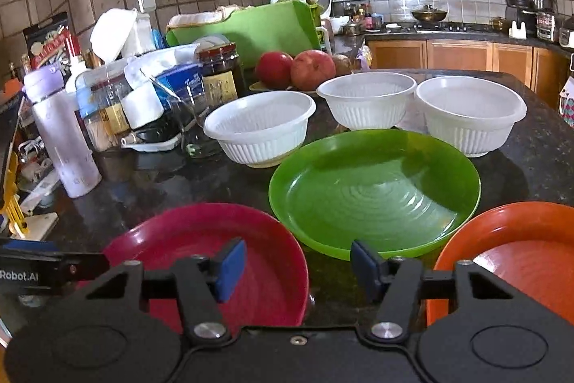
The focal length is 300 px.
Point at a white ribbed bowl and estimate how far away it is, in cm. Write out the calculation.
Location: (264, 137)
Endpoints: (218, 141), (308, 118)
Size in the image = √((308 − 218)² + (141 − 118)²) = 93 px
Physical size ≈ 9.1 cm
Distance = focal length × physical size ÷ size in the image = 300 × 9.1 ÷ 93 = 29.4 cm
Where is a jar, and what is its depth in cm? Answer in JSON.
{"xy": [222, 64], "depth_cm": 41.8}
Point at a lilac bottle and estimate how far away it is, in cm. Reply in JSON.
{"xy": [55, 119], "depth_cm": 29.9}
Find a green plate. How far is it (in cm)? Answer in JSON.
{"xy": [399, 192], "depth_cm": 25.7}
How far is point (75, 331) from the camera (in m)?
0.045
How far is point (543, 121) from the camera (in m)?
0.334
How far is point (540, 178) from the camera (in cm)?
23.7
